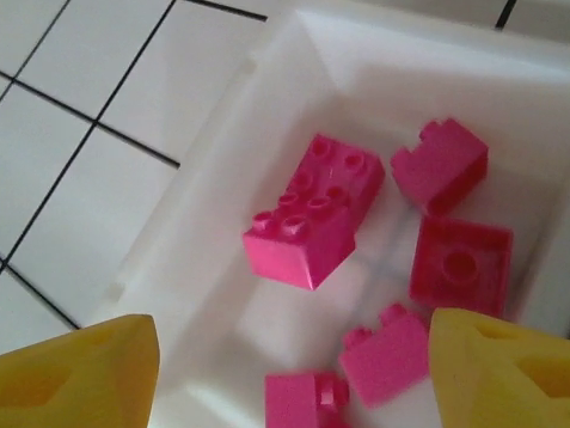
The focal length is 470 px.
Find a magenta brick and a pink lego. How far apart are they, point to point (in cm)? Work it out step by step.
Magenta brick: at (302, 402), depth ≈ 16.2 cm
Pink lego: at (382, 361), depth ≈ 15.8 cm
Difference in the image plane ≈ 3.1 cm
Depth difference = 16.2 - 15.8 = 0.4 cm
Total distance = √(difference in the image plane² + depth difference²) = √(3.1² + 0.4²) = 3.1 cm
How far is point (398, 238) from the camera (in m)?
0.203
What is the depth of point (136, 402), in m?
0.083
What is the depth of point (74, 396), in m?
0.062
